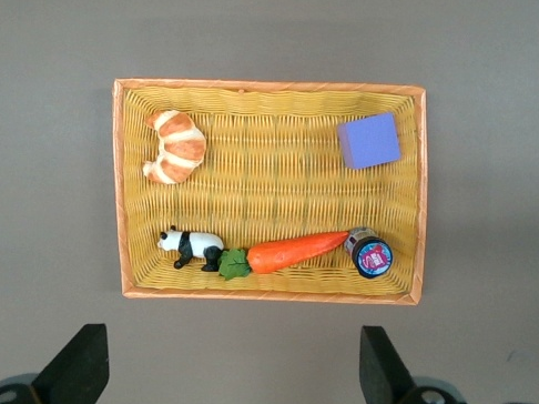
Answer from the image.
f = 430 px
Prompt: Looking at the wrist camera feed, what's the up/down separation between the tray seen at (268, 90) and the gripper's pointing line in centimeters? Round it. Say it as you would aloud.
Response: Up fifteen centimetres

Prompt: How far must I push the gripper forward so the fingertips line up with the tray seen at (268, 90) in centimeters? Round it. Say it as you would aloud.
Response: Thirty-nine centimetres

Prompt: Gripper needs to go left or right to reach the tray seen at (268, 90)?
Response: Right

